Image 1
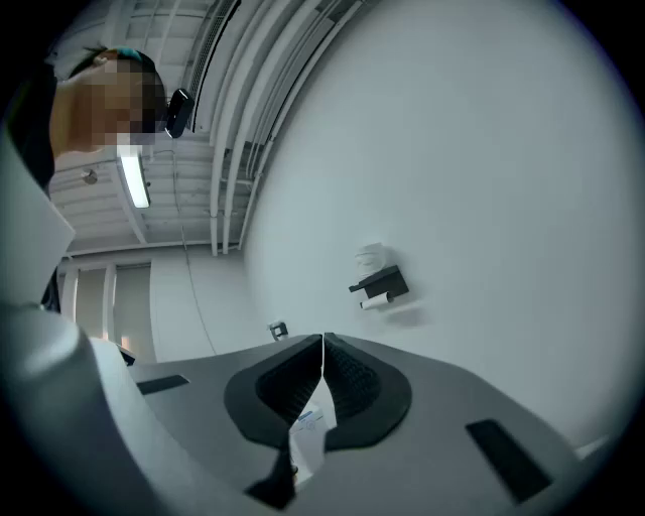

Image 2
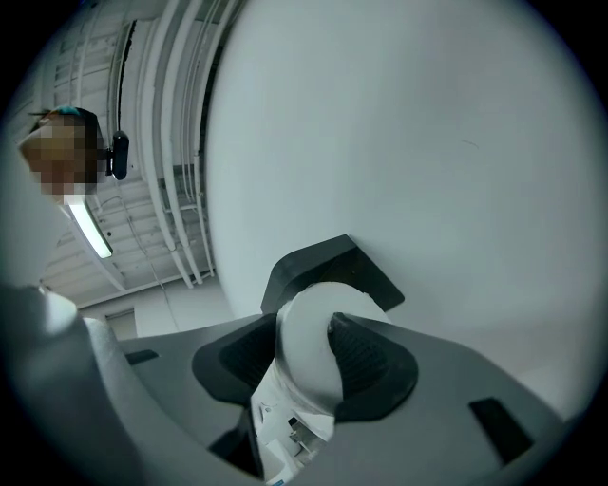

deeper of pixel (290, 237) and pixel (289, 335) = pixel (290, 237)
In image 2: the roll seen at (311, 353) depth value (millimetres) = 75
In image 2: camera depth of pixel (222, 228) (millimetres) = 779
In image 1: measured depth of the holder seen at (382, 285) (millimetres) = 526
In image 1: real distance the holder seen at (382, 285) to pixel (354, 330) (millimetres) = 272
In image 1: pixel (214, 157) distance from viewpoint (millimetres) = 1085
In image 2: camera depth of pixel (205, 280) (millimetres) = 2280
